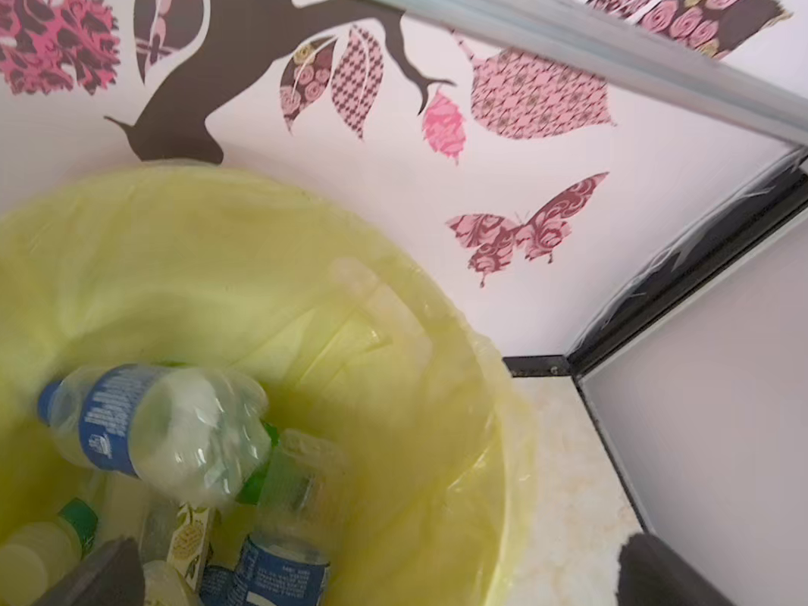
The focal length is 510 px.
<question>If each half of the frame held a separate inventory, which half's inventory, right or left, would contain the blue-labelled bottle at (167,425)?</question>
<answer>left</answer>
<question>Suppose the picture is rotated 360 degrees. Which side of the gripper would the blue-labelled bottle at (167,425) then be on, right or left?</question>
<answer>left</answer>
